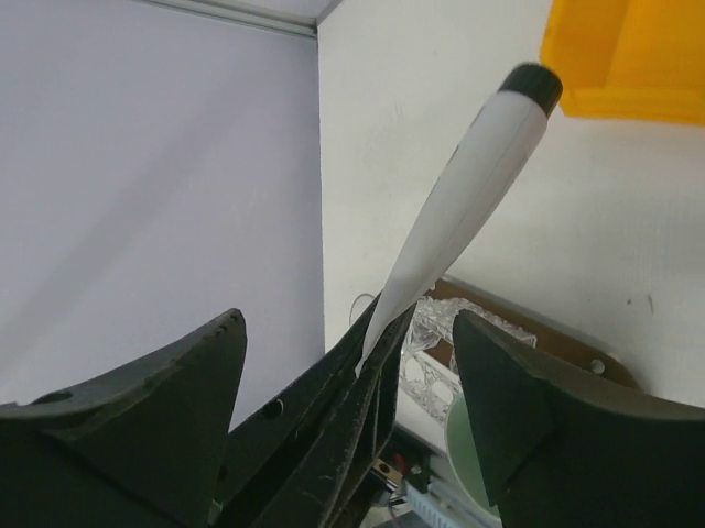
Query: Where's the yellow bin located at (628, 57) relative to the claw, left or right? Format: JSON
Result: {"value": "right"}
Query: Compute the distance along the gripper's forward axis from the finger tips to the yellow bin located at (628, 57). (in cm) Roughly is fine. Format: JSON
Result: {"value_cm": 26}
